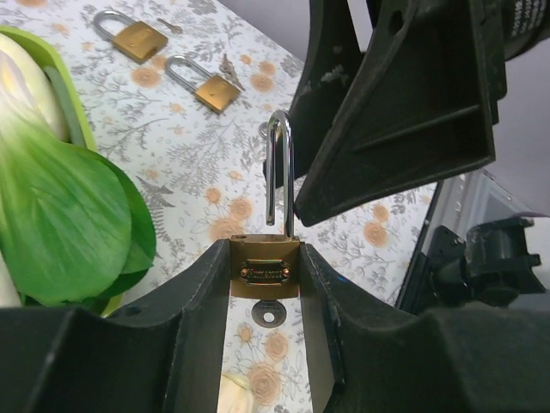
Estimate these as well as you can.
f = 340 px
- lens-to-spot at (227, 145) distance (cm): 47.6
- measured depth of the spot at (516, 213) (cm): 61.9
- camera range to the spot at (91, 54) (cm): 47.1
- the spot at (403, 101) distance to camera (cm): 13.2
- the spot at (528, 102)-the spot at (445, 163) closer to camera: spot at (445, 163)
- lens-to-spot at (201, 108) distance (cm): 49.1
